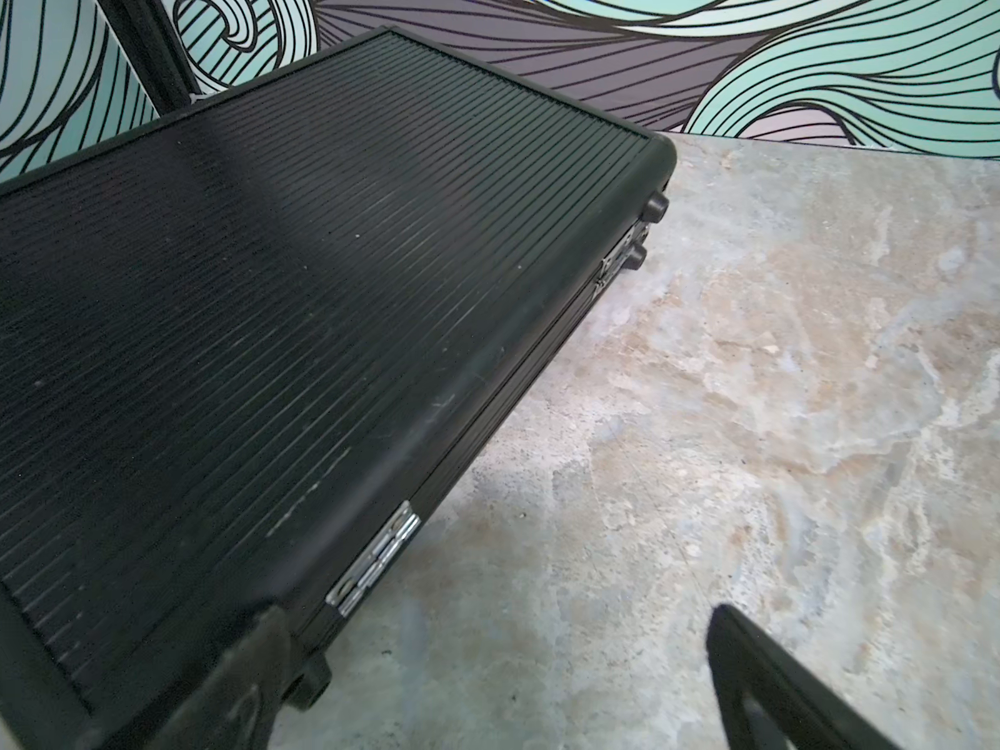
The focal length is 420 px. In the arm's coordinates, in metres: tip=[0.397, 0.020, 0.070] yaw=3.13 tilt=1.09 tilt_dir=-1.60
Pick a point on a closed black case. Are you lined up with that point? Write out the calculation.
Closed black case: at (225, 324)
Where the gripper would land if lowered straight down: (489, 650)
Offset right in the image ≈ -0.093 m
Offset up in the image ≈ 0.087 m
Image right, in the arm's axes = (cos(yaw), sin(yaw)) = (cos(3.13), sin(3.13)) = (-1.000, 0.012)
Image up, in the arm's axes = (-sin(yaw), cos(yaw)) = (-0.012, -1.000)
Move = offset right × image right + offset up × image up = -0.093 × (-1.000, 0.012) + 0.087 × (-0.012, -1.000) = (0.092, -0.088) m
Goal = tip + move = (0.397, 0.020) + (0.092, -0.088) = (0.489, -0.068) m
Length of the move = √(0.092² + (-0.088)²) = 0.127 m
Lined up (within 0.02 m)? 0.127 ≥ 0.02, so no
